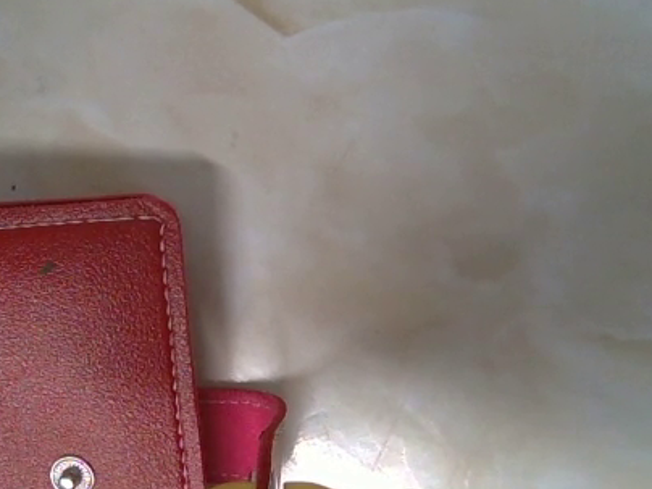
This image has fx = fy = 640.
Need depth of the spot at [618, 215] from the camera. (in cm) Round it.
12 cm from the camera.

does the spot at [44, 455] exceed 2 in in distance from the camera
Yes.

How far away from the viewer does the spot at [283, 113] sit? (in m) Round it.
Its depth is about 0.12 m.

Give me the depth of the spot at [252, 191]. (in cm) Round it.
Maybe 12 cm.

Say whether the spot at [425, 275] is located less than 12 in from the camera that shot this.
Yes.

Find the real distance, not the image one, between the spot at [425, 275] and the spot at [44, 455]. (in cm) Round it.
The distance is about 8 cm.

